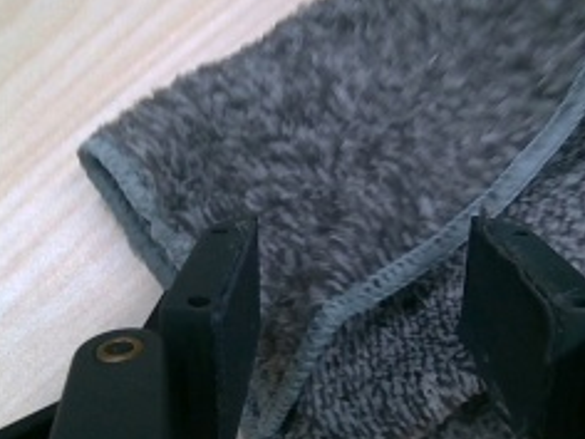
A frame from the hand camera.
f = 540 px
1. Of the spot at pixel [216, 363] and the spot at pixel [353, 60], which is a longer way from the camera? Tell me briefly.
the spot at pixel [353, 60]
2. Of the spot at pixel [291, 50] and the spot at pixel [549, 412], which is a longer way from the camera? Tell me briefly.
the spot at pixel [291, 50]
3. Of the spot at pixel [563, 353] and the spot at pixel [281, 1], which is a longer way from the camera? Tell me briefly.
the spot at pixel [281, 1]
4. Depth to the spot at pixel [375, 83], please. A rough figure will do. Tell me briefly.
The depth is 0.16 m.
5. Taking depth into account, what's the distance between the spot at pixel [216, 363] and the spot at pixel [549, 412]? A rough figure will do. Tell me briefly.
About 0.05 m, straight-line.
